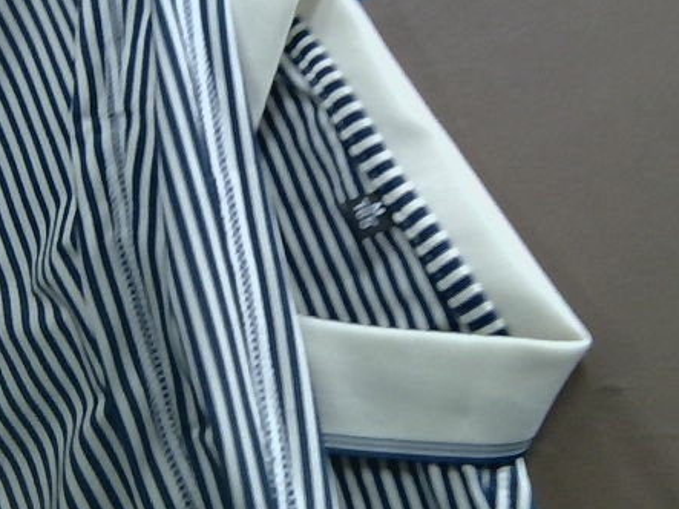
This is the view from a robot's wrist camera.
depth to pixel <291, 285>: 0.244 meters
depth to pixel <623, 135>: 0.236 meters
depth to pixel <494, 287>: 0.227 meters
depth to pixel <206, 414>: 0.225 meters
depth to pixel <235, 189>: 0.243 meters
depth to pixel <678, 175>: 0.231 meters
